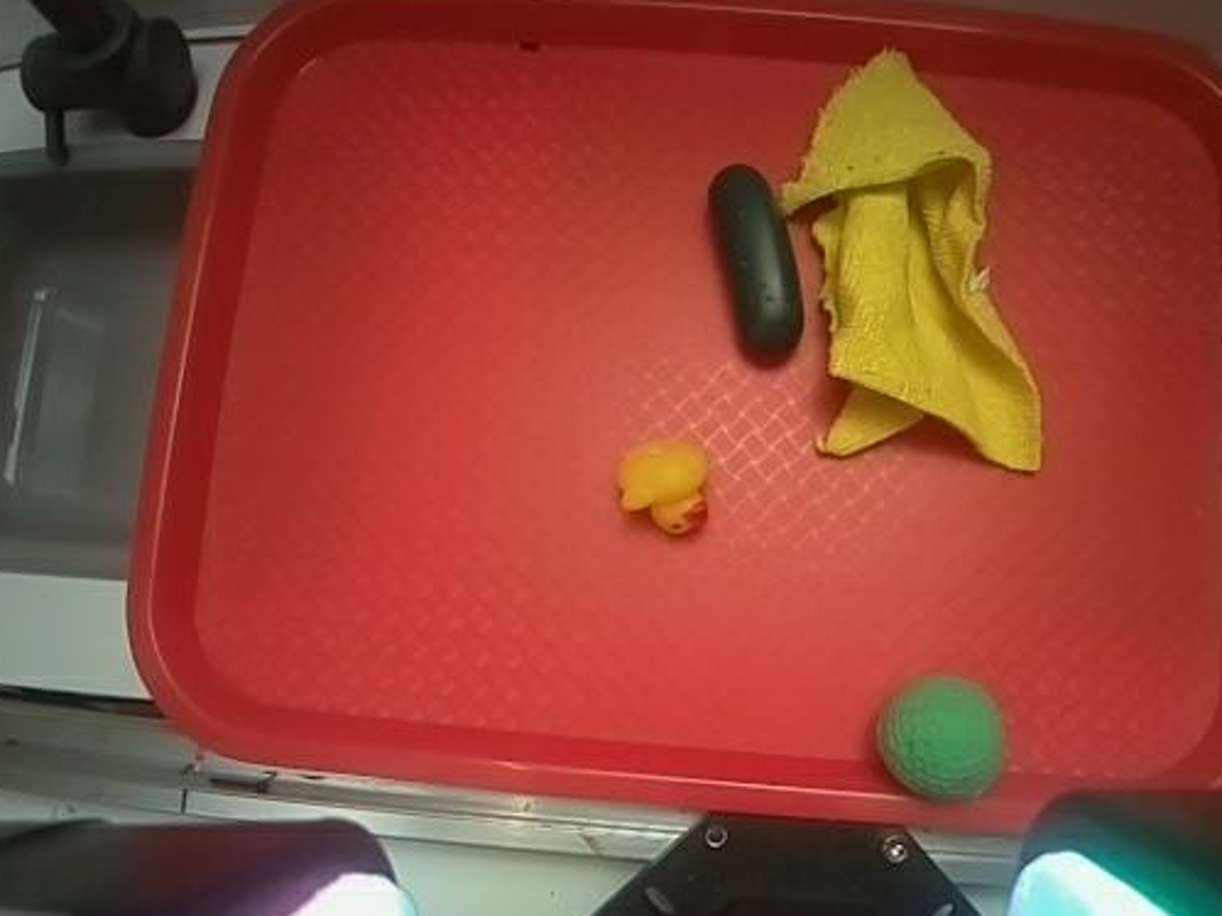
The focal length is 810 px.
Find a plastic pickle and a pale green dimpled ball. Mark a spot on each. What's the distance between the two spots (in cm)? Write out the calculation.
Plastic pickle: at (755, 263), depth ≈ 28.4 cm
Pale green dimpled ball: at (944, 738), depth ≈ 25.7 cm
Difference across the image ≈ 17.3 cm
Depth difference = 28.4 - 25.7 = 2.7 cm
Distance = sqrt(difference across the image^2 + depth difference^2) = sqrt(17.3^2 + 2.7^2) = 17.5 cm
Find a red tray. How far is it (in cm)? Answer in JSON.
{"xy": [434, 633], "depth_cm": 28.8}
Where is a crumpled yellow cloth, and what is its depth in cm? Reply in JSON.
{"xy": [924, 277], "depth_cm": 28.9}
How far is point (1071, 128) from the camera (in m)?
0.308
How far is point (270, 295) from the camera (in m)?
0.300
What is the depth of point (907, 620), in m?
0.289
